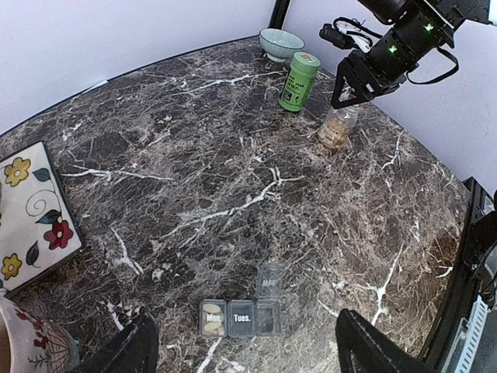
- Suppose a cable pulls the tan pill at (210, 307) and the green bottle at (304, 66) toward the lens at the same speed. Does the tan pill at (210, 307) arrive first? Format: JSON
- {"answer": "yes"}
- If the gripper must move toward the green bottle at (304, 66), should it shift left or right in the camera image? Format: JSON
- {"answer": "right"}
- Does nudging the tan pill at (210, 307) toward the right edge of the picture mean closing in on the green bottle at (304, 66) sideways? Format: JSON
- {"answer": "yes"}
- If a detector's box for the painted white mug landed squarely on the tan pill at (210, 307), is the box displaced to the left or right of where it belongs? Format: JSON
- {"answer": "right"}
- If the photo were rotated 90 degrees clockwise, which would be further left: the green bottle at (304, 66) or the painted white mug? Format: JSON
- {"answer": "the painted white mug"}
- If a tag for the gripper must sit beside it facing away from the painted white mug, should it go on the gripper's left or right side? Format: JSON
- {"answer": "right"}
